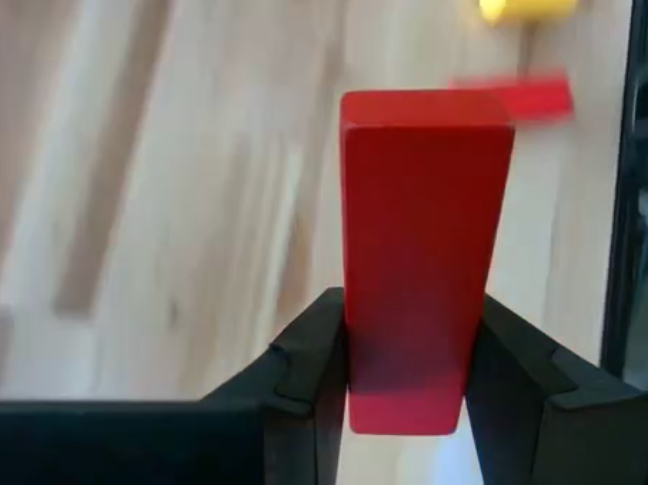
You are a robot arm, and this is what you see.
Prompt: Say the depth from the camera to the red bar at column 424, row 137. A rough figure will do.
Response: 0.07 m.

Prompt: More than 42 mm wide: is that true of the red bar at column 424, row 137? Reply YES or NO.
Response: NO.

